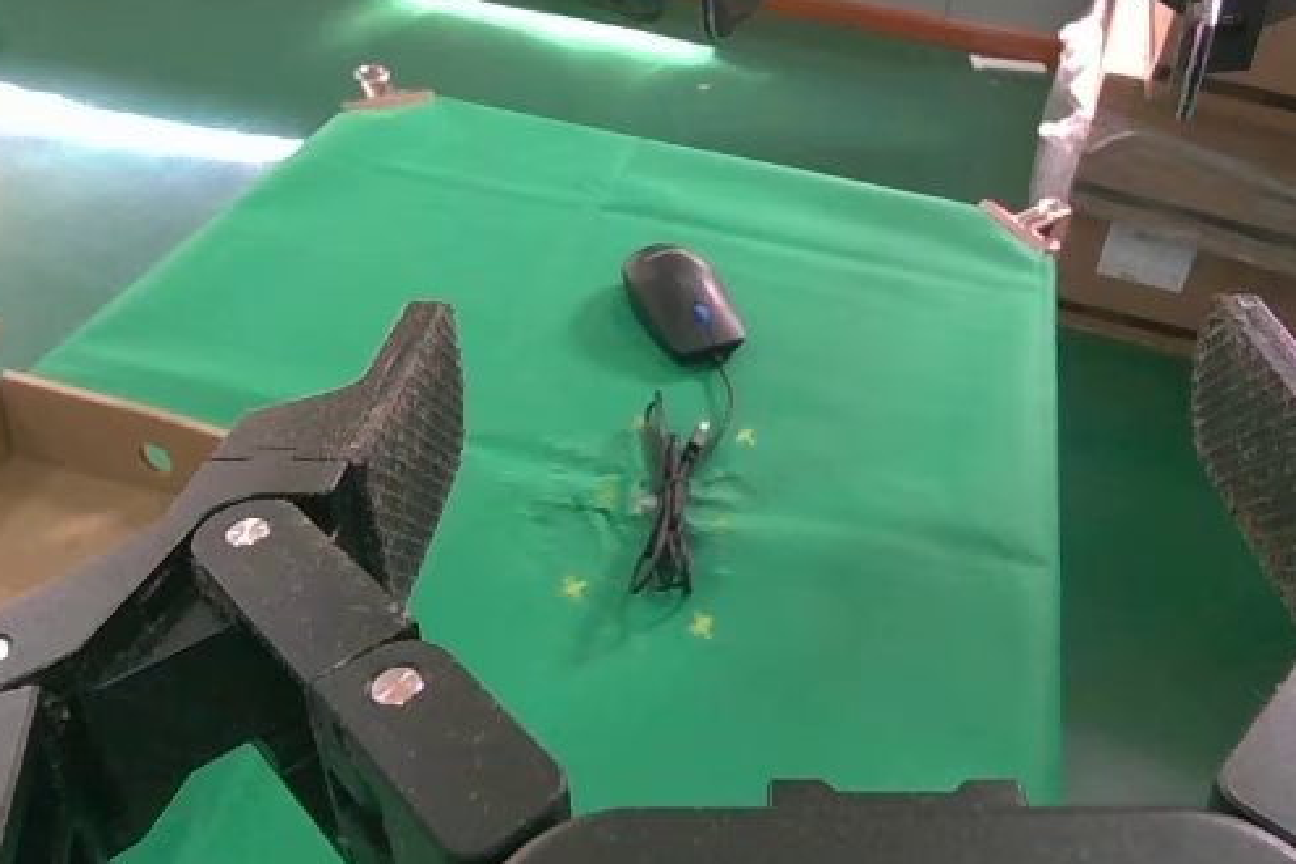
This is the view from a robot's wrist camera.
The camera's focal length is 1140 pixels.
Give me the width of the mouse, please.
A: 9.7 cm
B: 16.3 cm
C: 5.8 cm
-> C
